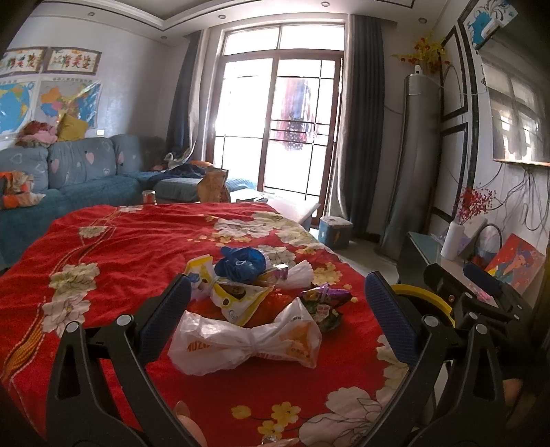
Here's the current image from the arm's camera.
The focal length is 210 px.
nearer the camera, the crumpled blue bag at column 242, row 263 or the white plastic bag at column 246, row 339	white plastic bag
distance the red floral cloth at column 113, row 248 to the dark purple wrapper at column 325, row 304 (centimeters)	45.6
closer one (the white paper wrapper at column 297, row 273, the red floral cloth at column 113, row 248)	white paper wrapper
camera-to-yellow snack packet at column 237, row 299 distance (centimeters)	24.2
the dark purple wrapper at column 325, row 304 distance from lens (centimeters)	29.5
